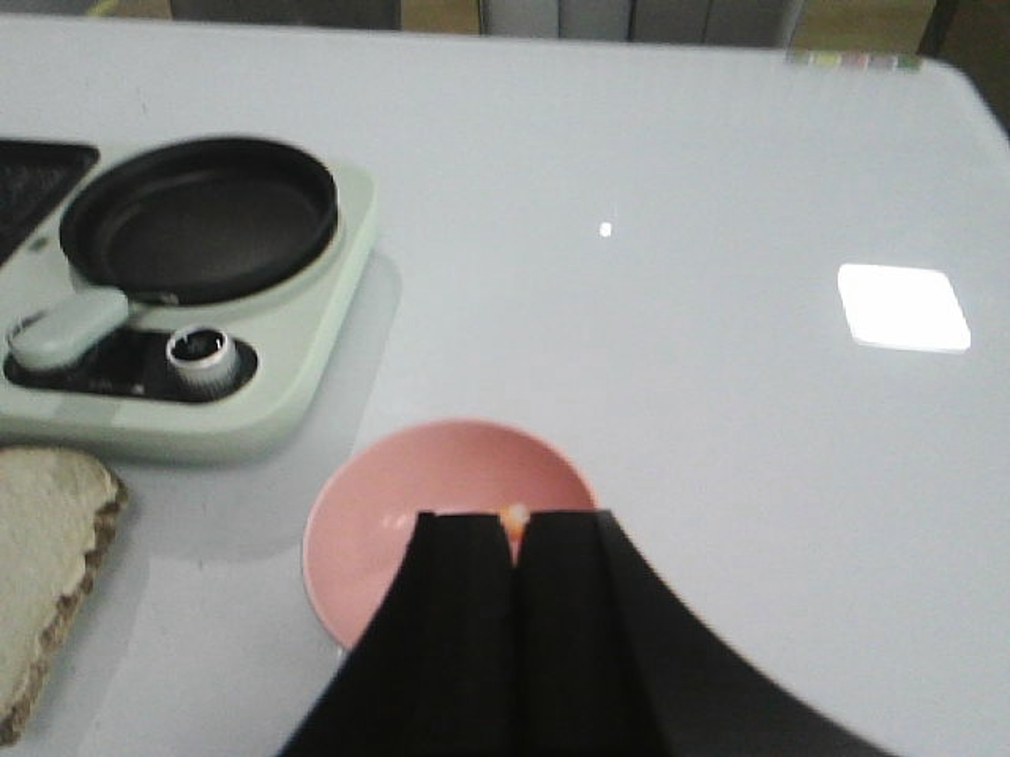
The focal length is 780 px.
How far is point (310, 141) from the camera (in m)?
0.685
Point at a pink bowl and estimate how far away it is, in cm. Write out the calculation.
Location: (371, 530)
Edges: (305, 577), (542, 441)
Span in the image = sqrt((542 - 305)^2 + (577 - 441)^2) = 273 px
True span ≈ 12.7 cm
Distance from the camera = focal length * true span / span in the image = 780 * 12.7 / 273 = 36.3 cm
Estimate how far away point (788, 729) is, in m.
0.067
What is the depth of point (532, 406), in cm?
47.7
